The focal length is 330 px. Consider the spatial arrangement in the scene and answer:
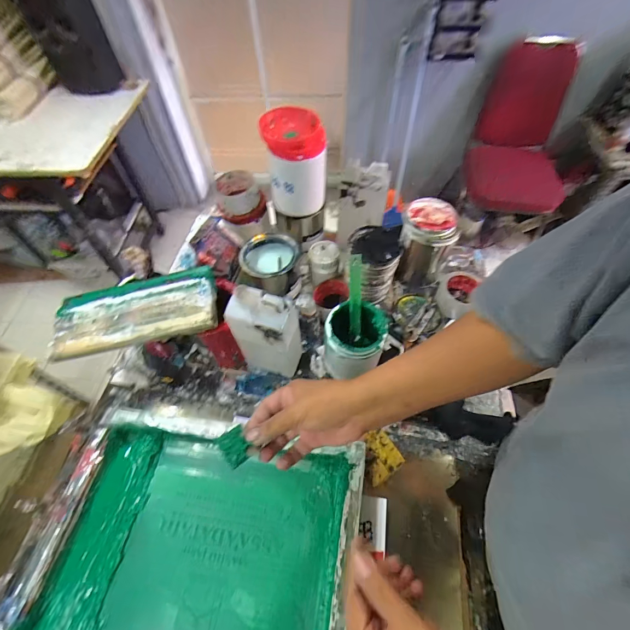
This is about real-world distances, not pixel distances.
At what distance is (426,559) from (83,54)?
2.029 metres

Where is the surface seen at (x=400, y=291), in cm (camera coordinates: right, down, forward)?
(19.2, -5.2, 75.1)

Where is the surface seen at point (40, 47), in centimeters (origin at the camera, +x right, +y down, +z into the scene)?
(-109.0, -106.1, 132.2)

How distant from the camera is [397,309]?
0.719 m

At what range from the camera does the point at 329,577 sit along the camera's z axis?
46.7cm

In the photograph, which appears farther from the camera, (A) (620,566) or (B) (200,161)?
(B) (200,161)

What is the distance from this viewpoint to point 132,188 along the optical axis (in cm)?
187.8

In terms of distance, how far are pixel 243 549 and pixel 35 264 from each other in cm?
183.6

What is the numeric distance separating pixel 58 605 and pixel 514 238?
2.344m

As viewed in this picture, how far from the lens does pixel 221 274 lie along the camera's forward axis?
622mm

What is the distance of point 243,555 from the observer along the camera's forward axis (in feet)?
1.619

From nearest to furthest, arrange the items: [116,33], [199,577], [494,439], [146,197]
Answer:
[199,577]
[494,439]
[116,33]
[146,197]

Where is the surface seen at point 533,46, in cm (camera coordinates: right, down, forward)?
(97.4, -119.8, 148.3)

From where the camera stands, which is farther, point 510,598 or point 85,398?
point 85,398

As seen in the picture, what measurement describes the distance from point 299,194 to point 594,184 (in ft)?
6.292

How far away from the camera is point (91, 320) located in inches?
21.60

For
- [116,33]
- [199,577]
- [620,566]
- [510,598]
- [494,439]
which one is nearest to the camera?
[620,566]

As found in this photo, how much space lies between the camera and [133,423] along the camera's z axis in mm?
577

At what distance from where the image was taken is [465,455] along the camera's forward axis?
57.8cm

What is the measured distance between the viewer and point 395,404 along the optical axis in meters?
0.349

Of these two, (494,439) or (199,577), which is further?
(494,439)

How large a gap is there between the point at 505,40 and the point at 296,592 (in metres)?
2.134

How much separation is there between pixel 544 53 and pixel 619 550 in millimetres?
2074
